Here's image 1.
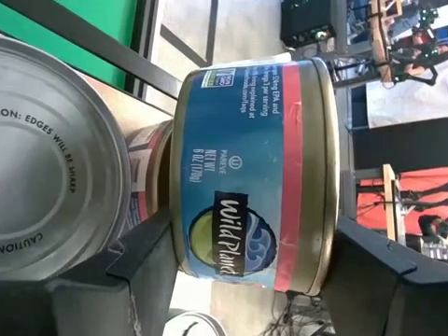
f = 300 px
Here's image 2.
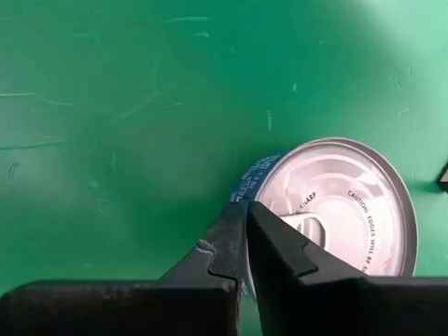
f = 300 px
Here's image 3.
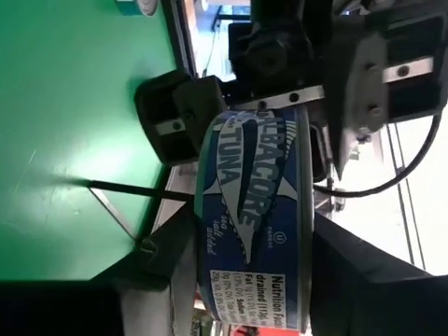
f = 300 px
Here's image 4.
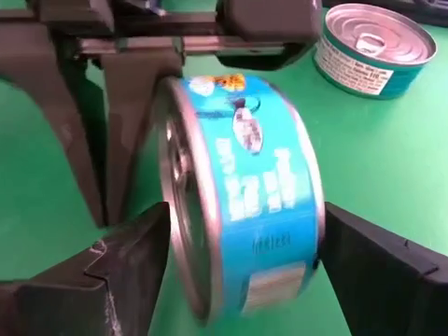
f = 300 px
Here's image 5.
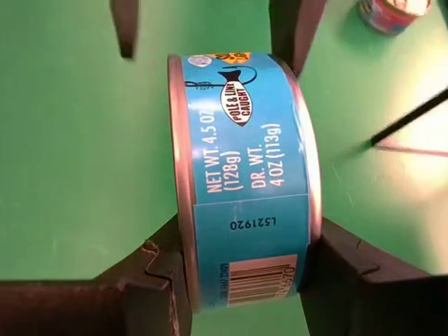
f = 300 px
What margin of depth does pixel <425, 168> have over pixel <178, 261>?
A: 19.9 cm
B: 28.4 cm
B
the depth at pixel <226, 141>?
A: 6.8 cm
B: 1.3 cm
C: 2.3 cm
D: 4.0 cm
A
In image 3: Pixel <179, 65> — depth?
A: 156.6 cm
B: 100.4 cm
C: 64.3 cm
C
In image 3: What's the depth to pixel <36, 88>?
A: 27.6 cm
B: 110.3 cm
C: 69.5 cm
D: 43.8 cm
A
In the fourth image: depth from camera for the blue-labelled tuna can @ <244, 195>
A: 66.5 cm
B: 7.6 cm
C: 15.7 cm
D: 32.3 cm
B
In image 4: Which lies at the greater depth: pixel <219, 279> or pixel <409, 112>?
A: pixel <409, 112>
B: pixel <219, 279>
A
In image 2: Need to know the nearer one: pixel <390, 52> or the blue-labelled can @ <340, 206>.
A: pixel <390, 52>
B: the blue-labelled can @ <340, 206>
B
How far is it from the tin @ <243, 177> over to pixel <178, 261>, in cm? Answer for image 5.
2.3 cm
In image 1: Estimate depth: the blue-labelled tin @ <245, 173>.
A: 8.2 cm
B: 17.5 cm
A
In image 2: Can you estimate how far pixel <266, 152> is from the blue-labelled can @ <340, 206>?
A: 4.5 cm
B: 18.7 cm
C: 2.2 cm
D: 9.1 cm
A
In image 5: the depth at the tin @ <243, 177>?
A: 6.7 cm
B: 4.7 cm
A
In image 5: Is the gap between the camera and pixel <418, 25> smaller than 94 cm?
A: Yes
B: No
A
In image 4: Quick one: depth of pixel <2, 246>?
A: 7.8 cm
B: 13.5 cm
B
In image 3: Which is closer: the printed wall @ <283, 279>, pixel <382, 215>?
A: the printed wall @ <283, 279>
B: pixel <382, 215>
A
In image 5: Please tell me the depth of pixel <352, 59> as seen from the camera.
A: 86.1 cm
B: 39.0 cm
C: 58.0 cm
B
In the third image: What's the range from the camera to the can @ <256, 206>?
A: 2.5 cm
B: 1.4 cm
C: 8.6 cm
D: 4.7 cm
C
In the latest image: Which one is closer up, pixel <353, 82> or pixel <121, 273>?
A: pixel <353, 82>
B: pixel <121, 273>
B
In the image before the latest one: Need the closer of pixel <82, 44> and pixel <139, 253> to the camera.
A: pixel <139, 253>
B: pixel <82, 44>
A
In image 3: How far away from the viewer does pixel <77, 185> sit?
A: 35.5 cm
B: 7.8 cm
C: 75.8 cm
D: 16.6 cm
A
